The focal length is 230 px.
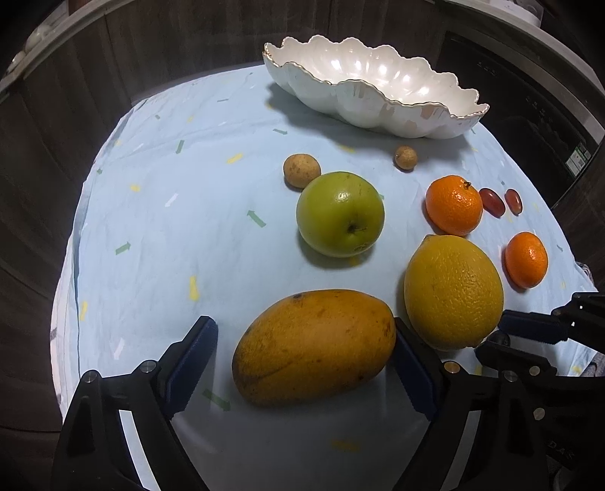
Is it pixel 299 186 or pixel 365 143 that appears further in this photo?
pixel 365 143

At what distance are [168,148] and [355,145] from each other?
7.13 inches

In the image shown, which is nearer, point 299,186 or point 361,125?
point 299,186

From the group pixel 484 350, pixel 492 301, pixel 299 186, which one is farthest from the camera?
pixel 299 186

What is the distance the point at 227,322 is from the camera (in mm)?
115

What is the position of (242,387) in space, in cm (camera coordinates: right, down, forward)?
(-2.4, 5.5, 8.5)

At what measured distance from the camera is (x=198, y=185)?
161 mm

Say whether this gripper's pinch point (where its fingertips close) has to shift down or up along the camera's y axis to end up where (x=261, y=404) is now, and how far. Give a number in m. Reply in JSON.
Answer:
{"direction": "down", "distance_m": 0.029}

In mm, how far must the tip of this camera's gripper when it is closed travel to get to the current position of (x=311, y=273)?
26

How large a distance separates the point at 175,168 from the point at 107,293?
117 millimetres

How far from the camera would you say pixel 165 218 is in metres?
0.145

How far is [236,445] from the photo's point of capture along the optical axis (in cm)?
8.4

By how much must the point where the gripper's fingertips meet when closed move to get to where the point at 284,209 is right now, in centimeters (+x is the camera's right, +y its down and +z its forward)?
(-1.0, -6.7, 2.3)

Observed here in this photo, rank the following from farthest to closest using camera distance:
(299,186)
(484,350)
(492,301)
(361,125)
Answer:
(361,125)
(299,186)
(484,350)
(492,301)

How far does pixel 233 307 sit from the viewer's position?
0.119 metres

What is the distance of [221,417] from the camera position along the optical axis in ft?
0.298

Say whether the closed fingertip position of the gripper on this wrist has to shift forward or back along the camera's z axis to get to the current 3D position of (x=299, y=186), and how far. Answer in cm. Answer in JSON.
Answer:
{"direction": "forward", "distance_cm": 2.9}

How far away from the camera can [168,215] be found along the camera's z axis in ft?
0.480

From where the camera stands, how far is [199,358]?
0.088 m

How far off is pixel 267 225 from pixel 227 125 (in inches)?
5.50

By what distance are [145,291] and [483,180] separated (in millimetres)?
324

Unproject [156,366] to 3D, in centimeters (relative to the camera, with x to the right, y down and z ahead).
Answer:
(-5.4, 4.1, 6.8)

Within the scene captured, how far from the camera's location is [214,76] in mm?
289

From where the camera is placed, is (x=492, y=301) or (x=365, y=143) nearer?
(x=492, y=301)

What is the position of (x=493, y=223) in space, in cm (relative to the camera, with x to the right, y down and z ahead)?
(18.1, -3.1, 16.0)

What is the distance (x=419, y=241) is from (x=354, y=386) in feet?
0.355

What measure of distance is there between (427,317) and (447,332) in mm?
12
